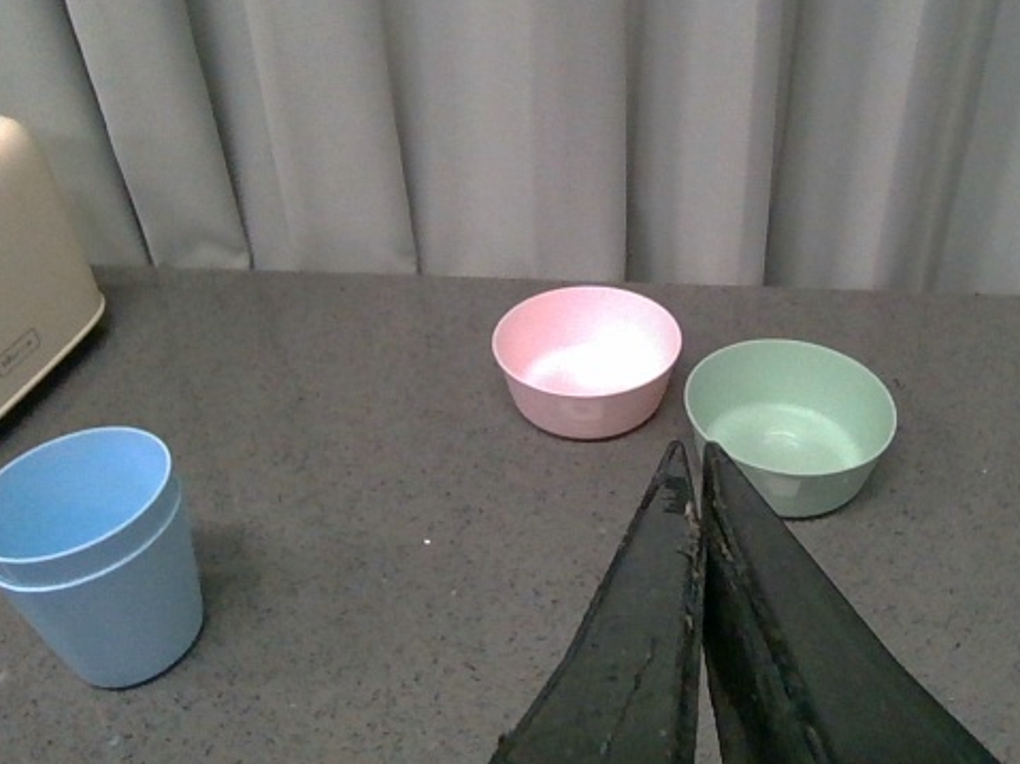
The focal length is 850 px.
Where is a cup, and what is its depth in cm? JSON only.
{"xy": [81, 588], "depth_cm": 33.2}
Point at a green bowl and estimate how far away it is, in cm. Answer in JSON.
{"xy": [805, 422], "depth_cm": 53.2}
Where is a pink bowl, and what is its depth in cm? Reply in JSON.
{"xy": [588, 354], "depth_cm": 59.7}
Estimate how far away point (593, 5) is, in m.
0.583
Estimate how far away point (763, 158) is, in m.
0.641
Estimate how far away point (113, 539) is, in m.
0.332
